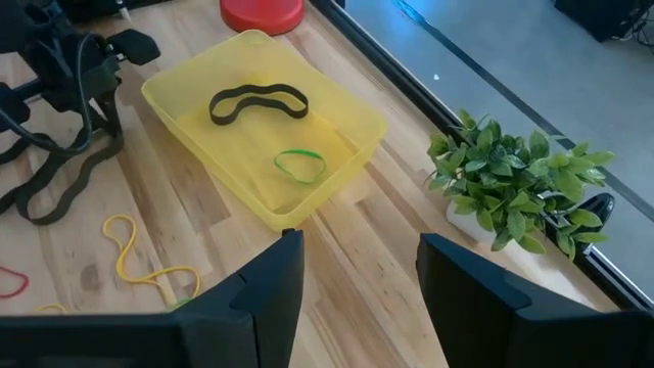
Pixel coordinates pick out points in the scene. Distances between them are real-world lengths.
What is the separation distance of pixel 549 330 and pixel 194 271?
1.172 ft

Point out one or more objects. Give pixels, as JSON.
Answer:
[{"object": "black band", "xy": [258, 102]}, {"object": "green band", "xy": [298, 165]}]

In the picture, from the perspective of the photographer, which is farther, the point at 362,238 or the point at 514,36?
the point at 514,36

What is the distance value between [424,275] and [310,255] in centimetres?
28.6

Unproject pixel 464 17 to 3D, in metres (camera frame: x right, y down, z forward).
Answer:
(0.885, -1.128, 2.229)

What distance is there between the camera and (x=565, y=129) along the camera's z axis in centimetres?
179.2

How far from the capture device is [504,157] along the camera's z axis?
307 mm

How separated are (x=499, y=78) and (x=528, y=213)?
76.39 inches

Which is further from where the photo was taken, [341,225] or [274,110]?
[274,110]

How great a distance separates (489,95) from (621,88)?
897 mm

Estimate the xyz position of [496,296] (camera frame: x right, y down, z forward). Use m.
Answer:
(0.031, 0.021, 0.063)

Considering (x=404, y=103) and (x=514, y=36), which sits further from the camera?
(x=514, y=36)

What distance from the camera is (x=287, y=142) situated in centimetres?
44.9

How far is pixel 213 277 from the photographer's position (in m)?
0.350

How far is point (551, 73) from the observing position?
6.624 feet

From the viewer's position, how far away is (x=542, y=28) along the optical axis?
2254 mm

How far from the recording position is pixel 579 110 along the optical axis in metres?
1.874

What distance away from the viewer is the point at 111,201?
38.1 cm
